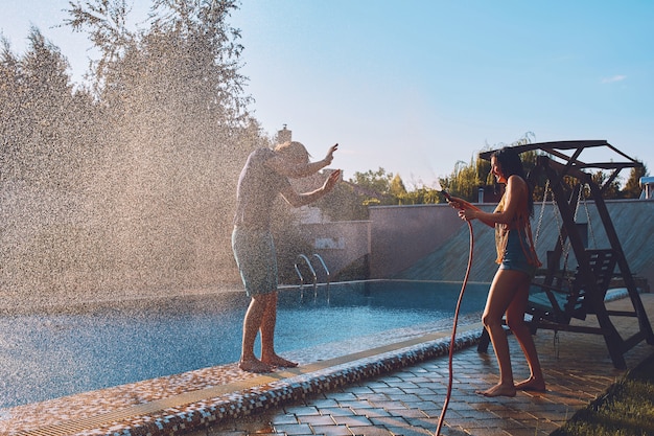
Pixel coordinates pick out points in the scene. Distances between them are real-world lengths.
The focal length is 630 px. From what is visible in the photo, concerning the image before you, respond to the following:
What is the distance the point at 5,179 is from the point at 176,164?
4330 mm

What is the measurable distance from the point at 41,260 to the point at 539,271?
12.1 m

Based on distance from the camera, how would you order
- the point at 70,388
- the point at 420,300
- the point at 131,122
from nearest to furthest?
the point at 70,388
the point at 420,300
the point at 131,122

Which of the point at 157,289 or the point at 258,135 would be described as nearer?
the point at 157,289

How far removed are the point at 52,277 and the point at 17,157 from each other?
14.4 ft

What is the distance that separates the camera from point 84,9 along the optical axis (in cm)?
2142

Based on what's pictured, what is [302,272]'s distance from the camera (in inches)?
696

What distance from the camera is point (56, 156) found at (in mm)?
17000

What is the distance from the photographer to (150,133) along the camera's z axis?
19.2 m

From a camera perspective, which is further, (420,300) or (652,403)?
(420,300)

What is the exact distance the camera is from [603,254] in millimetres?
5520

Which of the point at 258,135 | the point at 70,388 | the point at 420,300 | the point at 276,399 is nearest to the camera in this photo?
the point at 276,399

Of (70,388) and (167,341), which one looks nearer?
(70,388)

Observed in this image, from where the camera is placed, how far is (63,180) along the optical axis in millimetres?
16375

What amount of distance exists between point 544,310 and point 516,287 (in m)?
1.51

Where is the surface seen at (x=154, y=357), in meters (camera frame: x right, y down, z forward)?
(-1.65, 1.33, 6.00)

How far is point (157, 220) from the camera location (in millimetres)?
17172

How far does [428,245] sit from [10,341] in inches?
595

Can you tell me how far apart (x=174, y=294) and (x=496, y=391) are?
8.79 metres

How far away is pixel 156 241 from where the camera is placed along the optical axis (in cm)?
1677

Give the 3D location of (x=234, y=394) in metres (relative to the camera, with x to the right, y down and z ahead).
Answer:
(-0.54, 1.02, 3.64)

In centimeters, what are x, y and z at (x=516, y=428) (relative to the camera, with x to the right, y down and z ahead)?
(102, 113, 338)

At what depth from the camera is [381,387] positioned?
4.34m
